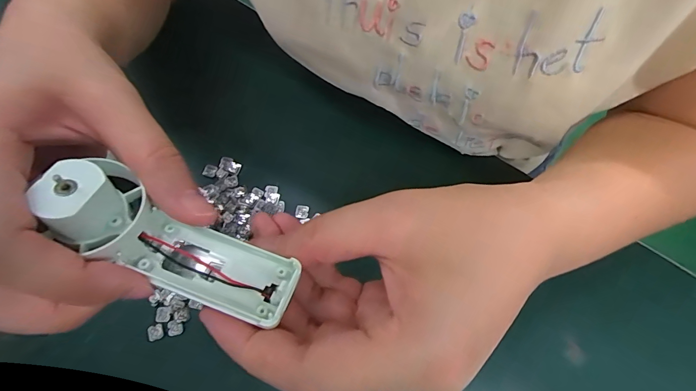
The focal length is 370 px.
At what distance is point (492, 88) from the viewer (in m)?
0.206

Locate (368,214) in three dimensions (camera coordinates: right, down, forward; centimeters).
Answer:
(0.7, 0.7, 13.3)

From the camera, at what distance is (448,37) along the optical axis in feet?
0.672

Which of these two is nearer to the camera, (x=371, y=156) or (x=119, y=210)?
(x=119, y=210)

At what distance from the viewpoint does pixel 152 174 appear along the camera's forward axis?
0.424 feet

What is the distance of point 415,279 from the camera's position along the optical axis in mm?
117

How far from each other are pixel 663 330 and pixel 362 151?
0.887 feet

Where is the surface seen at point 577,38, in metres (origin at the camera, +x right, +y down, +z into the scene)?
(0.107, -0.073, 0.175)

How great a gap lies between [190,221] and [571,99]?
0.195m

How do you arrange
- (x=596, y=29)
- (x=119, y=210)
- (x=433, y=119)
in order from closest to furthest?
1. (x=119, y=210)
2. (x=596, y=29)
3. (x=433, y=119)

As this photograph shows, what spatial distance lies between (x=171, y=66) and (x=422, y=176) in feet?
0.767

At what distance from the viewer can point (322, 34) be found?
0.238 meters

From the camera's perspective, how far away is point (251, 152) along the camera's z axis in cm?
31.7

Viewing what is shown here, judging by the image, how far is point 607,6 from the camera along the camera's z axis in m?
0.163

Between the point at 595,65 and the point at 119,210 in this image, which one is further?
the point at 595,65

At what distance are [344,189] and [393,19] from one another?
173 mm

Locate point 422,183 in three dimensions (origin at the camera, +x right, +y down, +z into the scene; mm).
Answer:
(73, -12, 366)

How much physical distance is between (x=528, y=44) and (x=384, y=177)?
19.8 cm

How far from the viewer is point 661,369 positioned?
0.870 ft

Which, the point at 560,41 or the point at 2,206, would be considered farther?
the point at 560,41

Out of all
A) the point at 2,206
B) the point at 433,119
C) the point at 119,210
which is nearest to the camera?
the point at 2,206

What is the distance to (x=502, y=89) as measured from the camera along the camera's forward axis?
20.4 cm

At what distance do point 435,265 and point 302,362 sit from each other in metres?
0.050
